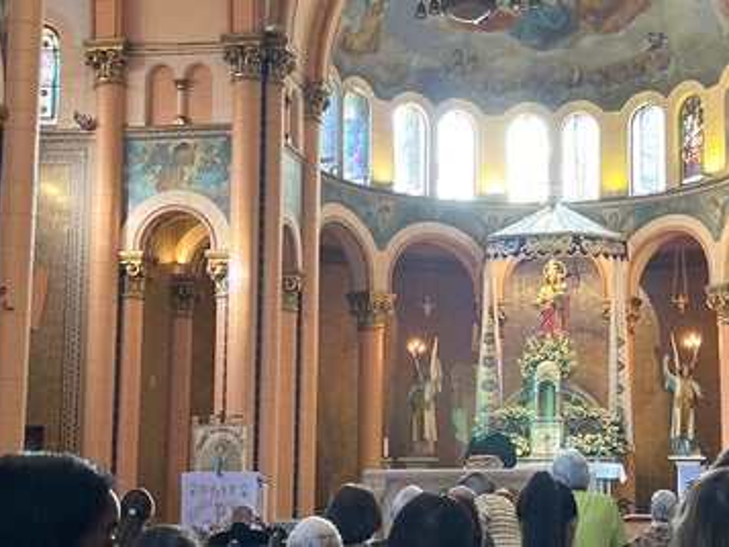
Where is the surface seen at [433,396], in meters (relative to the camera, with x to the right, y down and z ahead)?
(1.59, 2.84, 32.06)

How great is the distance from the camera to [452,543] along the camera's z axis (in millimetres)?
4139

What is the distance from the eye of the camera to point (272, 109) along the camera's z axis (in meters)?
23.3

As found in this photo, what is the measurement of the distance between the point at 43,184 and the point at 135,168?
4.92ft

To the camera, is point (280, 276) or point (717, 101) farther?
point (717, 101)

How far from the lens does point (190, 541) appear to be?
499cm

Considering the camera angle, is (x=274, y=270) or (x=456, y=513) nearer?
(x=456, y=513)

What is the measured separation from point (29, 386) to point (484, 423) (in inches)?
372

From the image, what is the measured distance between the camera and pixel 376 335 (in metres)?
30.5

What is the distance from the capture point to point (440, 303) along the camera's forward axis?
33512mm

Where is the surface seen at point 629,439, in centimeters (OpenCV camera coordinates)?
(535, 337, 2783)

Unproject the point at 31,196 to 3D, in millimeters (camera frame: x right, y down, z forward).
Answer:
(-3588, -830, 15535)

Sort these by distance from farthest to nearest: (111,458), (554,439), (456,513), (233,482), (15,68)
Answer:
(554,439)
(111,458)
(233,482)
(15,68)
(456,513)

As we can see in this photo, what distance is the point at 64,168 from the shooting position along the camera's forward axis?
23616 mm

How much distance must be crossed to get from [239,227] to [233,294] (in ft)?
3.62

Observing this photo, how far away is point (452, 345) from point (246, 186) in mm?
11418

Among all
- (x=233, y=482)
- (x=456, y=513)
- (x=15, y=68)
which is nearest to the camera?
(x=456, y=513)

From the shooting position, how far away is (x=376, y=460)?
1177 inches

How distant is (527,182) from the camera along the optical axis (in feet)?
107

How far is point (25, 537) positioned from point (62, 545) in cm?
7

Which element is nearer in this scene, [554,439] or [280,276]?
[280,276]

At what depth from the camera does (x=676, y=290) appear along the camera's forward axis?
32.1 meters

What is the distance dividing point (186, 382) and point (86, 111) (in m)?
5.56
